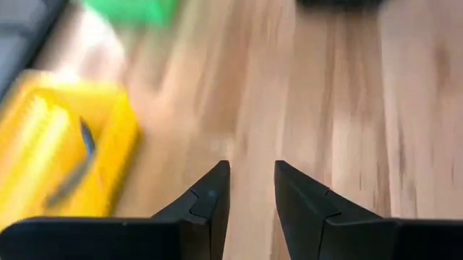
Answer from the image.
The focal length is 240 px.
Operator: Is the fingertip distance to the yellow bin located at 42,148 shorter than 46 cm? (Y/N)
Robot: Y
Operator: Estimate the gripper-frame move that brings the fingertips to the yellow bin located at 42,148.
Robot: 20.3 cm to the left; 4.0 cm down; 11.7 cm forward
